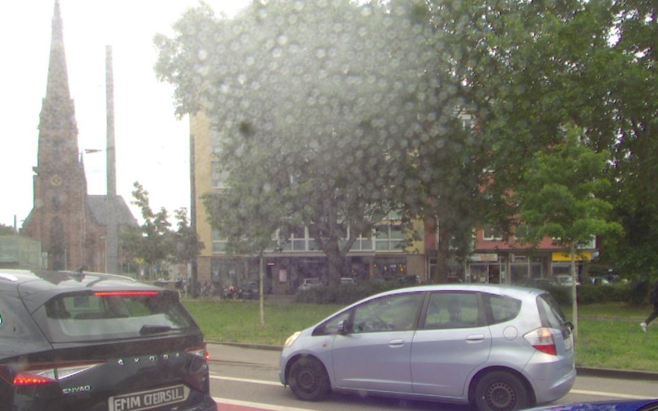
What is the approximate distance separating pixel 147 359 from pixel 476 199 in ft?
98.1

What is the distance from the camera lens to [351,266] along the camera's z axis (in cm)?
5109

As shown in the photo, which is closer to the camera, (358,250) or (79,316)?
(79,316)

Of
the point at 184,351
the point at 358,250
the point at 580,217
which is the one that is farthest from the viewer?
the point at 358,250

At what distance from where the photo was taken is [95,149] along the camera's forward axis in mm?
22920

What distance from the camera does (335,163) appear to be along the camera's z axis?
3293 centimetres

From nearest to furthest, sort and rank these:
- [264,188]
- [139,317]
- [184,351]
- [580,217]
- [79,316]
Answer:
[79,316] → [184,351] → [139,317] → [580,217] → [264,188]

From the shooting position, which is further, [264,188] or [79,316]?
[264,188]

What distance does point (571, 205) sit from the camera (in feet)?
45.3

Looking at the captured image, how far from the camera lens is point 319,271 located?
170ft

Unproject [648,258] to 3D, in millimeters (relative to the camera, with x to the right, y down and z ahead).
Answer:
(14517, 2323, 27171)

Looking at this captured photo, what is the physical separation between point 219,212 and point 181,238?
399 cm

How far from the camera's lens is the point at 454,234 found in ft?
117

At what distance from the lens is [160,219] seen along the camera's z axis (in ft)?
94.1

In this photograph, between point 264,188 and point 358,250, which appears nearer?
point 264,188

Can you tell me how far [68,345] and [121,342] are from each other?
0.32 m

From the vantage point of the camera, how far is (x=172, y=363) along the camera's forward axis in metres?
3.92

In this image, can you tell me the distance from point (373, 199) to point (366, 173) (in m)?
1.72

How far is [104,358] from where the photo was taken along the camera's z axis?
11.2ft

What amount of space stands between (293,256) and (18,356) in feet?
157

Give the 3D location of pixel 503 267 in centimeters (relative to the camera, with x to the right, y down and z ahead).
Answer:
(1538, 533, 5231)

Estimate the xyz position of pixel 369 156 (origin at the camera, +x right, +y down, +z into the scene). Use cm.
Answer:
(180, -207, 2690)

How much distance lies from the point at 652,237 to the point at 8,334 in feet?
88.8
